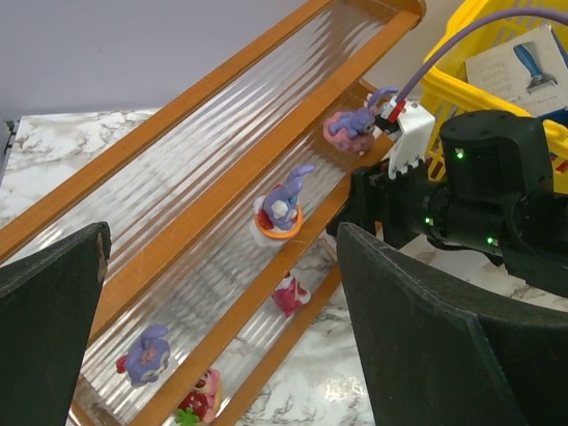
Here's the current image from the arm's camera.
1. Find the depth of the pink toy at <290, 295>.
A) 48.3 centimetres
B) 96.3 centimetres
A
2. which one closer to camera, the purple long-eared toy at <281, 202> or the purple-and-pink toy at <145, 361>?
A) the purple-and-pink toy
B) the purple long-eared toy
A
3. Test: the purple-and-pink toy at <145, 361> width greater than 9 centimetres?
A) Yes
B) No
B
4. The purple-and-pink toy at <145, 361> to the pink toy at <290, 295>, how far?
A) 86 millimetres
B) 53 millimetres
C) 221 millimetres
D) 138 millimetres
C
